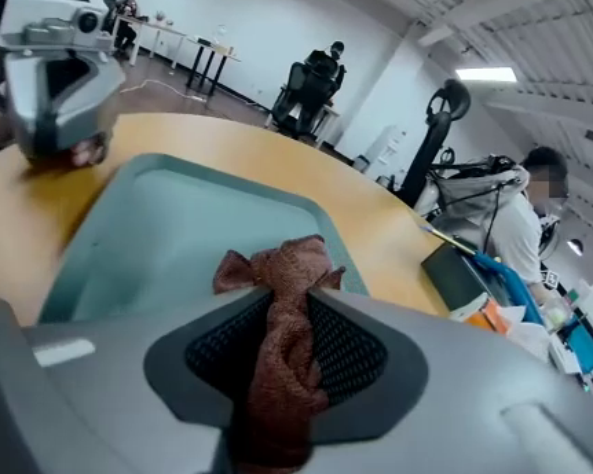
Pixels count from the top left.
Please report the distance between the lens and the spot at pixel (198,68). Reply in plain English. -> The spot at pixel (198,68) sits about 2.893 m away.
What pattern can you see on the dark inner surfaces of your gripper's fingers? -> They have a fine grid of small raised bumps.
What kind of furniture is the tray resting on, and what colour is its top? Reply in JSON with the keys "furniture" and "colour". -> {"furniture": "table", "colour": "yellowish wood"}
What distance separates the spot at pixel (451,46) from the camera? Reply in plain English. -> About 2.127 m from the camera.
Determine whether the cloth at pixel (288,261) is positioned farther from the camera than the tray at pixel (164,228). Return a boolean. -> false
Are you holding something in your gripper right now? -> Yes, a brown cloth.
